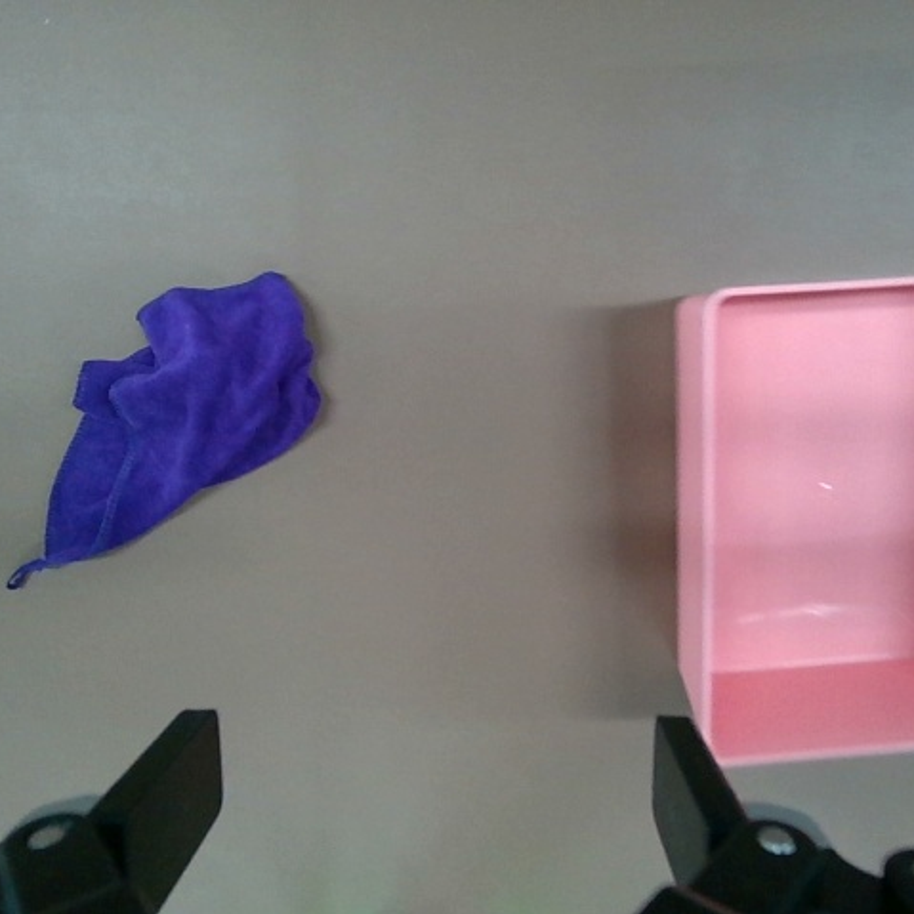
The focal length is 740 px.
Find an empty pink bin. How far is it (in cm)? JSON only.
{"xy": [699, 516], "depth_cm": 48.3}
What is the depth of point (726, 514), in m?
0.564
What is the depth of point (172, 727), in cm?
13.9
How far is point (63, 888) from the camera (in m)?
0.094
